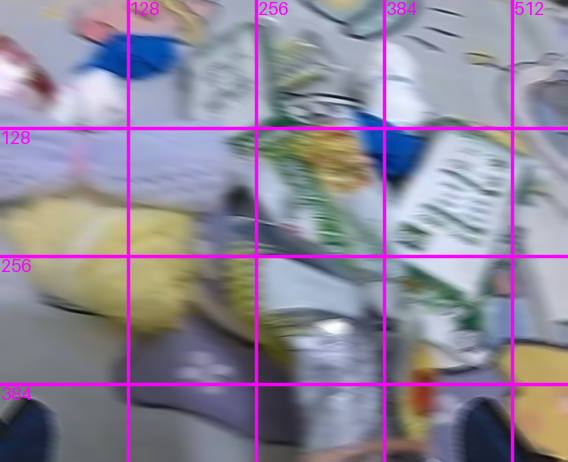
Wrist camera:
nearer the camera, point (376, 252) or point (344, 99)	Point (376, 252).
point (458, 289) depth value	21.8 centimetres.
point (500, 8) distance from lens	53.4 centimetres.
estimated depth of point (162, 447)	17.9 centimetres.
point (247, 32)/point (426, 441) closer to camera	Point (426, 441).
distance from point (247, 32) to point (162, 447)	26.6 centimetres.
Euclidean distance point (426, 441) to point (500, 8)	56.7 centimetres.
